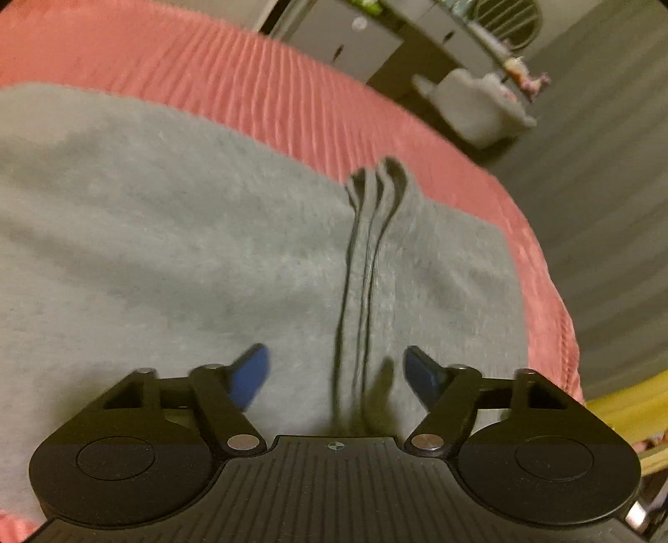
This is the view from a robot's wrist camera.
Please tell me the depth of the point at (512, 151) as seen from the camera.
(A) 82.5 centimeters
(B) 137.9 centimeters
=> B
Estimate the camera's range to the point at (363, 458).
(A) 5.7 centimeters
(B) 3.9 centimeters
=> A
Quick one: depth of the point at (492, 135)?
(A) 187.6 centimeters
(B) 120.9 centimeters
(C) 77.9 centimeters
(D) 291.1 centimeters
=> B
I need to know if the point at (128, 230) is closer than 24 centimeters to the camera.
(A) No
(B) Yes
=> B
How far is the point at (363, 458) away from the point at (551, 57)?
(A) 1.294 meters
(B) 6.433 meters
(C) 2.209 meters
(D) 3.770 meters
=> C
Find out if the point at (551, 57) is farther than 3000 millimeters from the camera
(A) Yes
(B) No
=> B
